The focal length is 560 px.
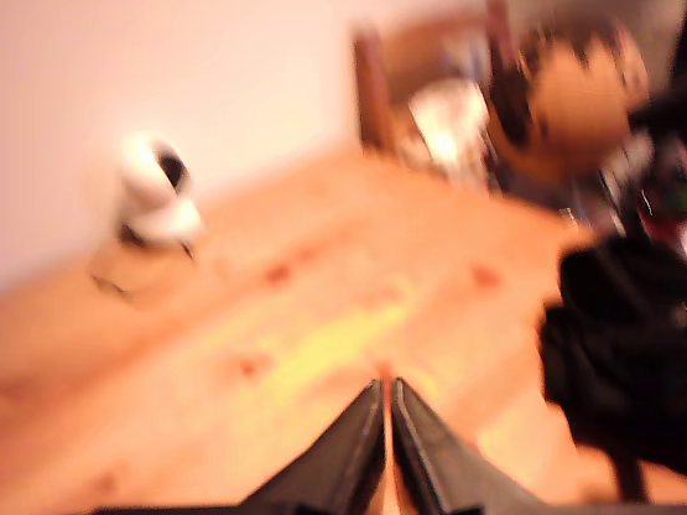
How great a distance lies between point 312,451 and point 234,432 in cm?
41.7

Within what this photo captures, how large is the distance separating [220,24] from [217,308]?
375 mm

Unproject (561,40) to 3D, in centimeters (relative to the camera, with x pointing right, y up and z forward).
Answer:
(33.7, 33.7, 86.9)

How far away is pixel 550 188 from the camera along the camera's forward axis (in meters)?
0.91

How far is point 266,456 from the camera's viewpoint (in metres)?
0.46

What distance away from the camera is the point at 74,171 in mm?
688

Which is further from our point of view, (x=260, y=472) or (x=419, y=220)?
(x=419, y=220)

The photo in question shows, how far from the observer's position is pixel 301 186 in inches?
35.01

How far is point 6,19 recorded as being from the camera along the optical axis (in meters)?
0.59

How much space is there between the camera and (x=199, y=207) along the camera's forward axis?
0.82 meters

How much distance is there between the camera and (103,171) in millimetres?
711

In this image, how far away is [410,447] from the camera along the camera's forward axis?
96 mm

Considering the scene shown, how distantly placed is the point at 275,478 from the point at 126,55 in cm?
69.6

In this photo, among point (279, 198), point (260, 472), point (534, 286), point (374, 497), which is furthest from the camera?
point (279, 198)

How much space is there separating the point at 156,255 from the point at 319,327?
0.28m

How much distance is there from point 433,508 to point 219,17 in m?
0.77

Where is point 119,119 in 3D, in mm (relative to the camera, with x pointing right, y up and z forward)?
(-269, 166, 701)

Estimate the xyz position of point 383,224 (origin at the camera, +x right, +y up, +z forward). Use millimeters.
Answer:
(54, 45, 763)

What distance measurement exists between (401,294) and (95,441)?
332 mm

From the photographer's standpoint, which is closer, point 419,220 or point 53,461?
point 53,461

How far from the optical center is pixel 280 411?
19.65 inches

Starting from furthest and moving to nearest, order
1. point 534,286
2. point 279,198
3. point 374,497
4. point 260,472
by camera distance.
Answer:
1. point 279,198
2. point 534,286
3. point 260,472
4. point 374,497

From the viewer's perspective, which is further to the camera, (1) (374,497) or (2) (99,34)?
(2) (99,34)
